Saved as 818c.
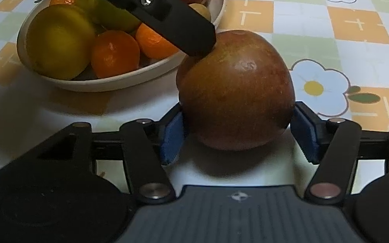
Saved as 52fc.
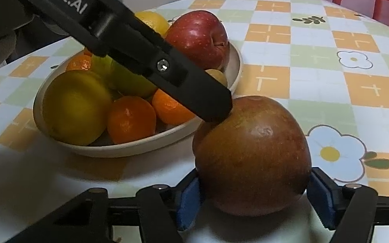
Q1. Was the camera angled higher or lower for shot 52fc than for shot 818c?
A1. Higher.

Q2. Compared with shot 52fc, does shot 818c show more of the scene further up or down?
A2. Down.

